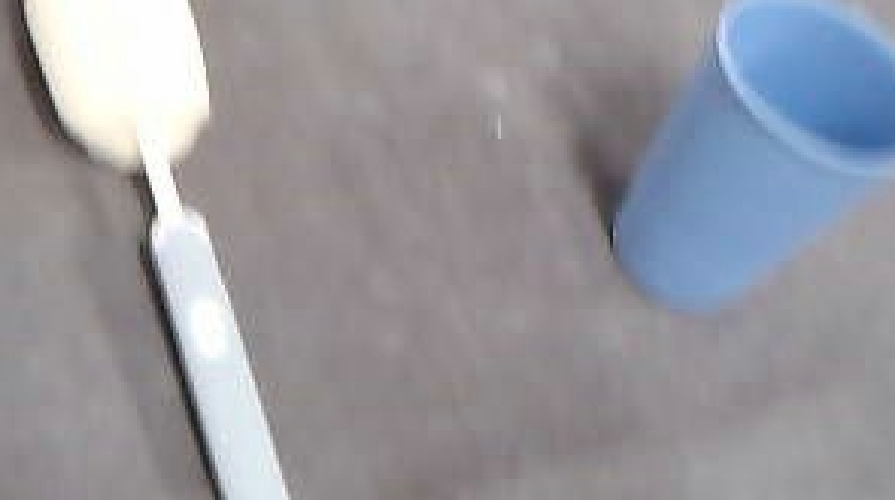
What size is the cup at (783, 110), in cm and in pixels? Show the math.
Actual size ≈ 12.0 cm
Endpoints: (613, 234), (886, 36)
Apparent size = sqrt((886 - 613)^2 + (234 - 36)^2) = 337 px
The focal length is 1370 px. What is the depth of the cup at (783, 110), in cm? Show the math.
Distance from the camera = focal length * actual size / apparent size = 1370 * 12.0 / 337 = 48.8 cm
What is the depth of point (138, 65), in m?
0.45
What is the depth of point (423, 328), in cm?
47.9
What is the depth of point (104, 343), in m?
0.43
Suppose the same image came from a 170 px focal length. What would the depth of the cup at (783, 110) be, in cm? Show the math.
Distance from the camera = focal length * actual size / apparent size = 170 * 12.0 / 337 = 6.1 cm
